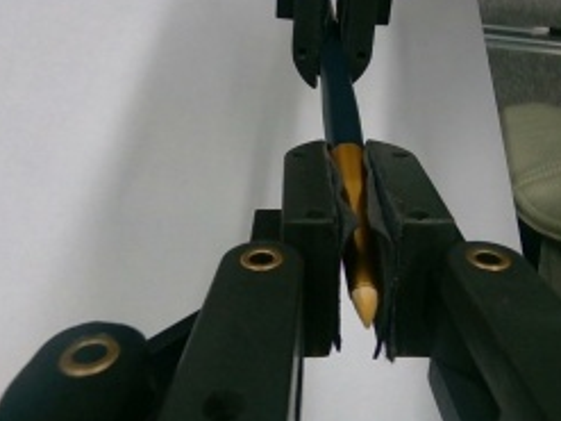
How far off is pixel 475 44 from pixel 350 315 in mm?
174

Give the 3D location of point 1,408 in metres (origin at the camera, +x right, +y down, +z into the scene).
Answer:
(-0.029, 0.021, 0.054)

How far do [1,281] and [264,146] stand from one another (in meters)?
0.119

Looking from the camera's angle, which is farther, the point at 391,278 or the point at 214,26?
the point at 214,26

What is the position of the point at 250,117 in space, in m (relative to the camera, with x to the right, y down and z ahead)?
(-0.014, -0.045, 0.237)

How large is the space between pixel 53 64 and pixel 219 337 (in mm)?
245

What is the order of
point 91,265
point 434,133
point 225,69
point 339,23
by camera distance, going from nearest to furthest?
point 339,23, point 91,265, point 434,133, point 225,69

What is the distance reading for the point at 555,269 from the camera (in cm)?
27.7

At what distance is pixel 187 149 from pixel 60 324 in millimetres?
90

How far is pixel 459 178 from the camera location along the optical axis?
0.700ft

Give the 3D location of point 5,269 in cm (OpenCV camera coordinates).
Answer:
(-10.6, 2.3, 19.6)

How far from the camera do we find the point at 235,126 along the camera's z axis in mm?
234

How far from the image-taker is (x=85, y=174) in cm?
22.1

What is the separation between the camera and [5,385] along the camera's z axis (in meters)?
0.173

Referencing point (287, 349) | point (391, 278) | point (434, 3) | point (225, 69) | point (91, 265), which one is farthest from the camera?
point (434, 3)

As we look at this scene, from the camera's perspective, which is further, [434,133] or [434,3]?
[434,3]

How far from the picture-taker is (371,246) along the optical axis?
0.094 metres

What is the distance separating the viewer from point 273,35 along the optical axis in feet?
0.887

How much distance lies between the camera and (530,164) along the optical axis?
12.11 inches

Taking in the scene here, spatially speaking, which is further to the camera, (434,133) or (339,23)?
(434,133)

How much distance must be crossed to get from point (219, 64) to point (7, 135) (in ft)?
0.346

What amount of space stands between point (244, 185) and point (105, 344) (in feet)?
0.508

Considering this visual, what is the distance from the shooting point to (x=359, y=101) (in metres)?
0.241
